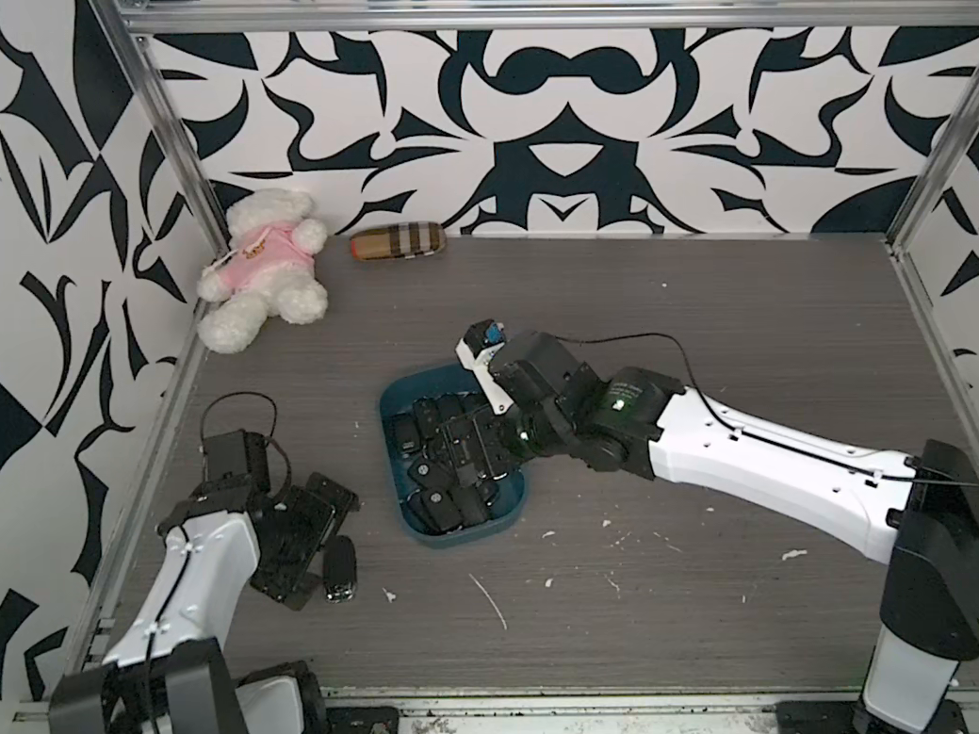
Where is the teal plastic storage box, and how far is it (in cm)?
(404, 386), 96.7 cm
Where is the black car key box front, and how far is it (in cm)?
(429, 510), 89.1 cm
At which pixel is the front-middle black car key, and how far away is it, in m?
(408, 434), 0.962 m
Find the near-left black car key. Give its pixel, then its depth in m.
(339, 569), 0.864 m
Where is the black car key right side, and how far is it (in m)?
(496, 461), 0.693 m
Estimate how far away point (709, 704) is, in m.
0.790
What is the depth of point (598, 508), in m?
0.922
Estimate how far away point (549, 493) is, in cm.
93.6
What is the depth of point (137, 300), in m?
1.004
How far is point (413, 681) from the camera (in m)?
0.796
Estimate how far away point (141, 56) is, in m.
0.970
